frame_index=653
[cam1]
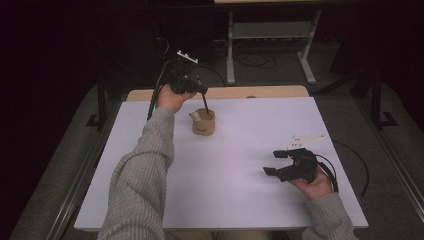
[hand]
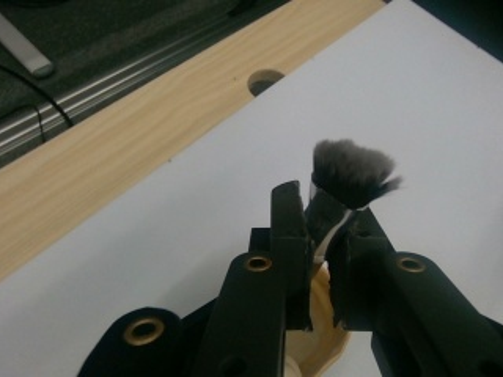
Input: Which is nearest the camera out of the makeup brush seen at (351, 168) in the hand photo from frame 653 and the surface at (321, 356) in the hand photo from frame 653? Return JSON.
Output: {"value": "makeup brush seen at (351, 168) in the hand photo from frame 653"}
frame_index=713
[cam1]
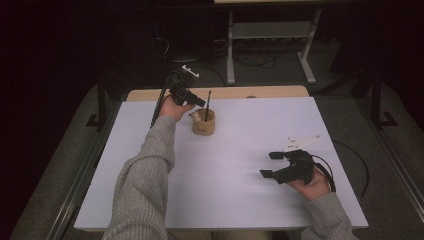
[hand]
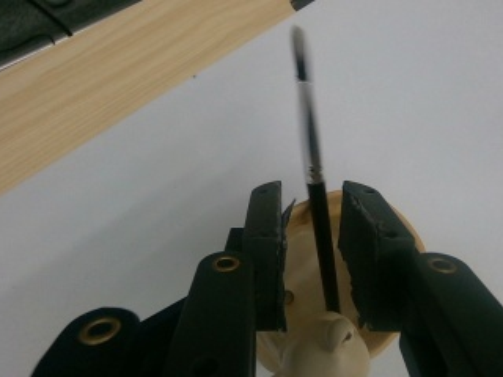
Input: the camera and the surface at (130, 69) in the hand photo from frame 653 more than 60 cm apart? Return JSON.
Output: {"value": true}
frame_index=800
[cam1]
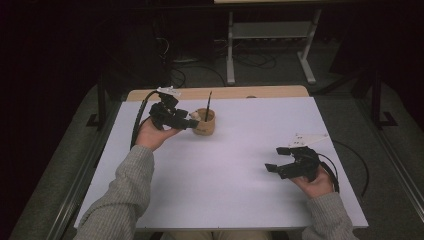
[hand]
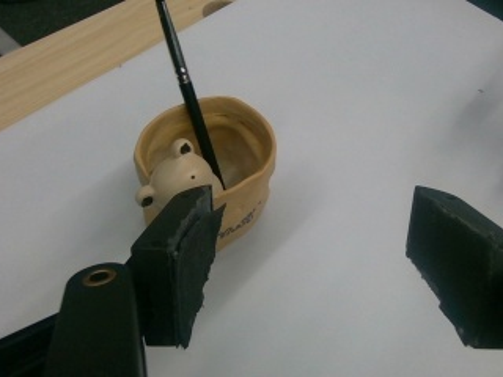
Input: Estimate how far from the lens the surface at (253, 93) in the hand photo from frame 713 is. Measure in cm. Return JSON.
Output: {"value_cm": 24.7}
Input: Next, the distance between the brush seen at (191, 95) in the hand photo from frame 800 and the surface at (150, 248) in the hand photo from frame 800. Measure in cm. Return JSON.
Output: {"value_cm": 14.0}
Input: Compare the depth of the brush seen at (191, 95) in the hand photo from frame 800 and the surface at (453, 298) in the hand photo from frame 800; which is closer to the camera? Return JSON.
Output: {"value": "surface at (453, 298) in the hand photo from frame 800"}
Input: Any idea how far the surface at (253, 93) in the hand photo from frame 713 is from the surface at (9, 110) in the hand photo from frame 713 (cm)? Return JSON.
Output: {"value_cm": 17.3}
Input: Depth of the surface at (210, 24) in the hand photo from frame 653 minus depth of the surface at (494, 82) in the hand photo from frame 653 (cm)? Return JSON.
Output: {"value_cm": 92.0}
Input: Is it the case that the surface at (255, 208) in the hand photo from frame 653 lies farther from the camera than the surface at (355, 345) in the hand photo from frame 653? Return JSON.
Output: {"value": true}
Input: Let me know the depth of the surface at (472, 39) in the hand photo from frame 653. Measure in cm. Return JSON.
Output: {"value_cm": 41.9}
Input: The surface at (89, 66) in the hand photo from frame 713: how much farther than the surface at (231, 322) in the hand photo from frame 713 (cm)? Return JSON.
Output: {"value_cm": 21.6}
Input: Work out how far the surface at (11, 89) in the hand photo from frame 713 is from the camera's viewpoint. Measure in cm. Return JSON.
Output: {"value_cm": 26.3}
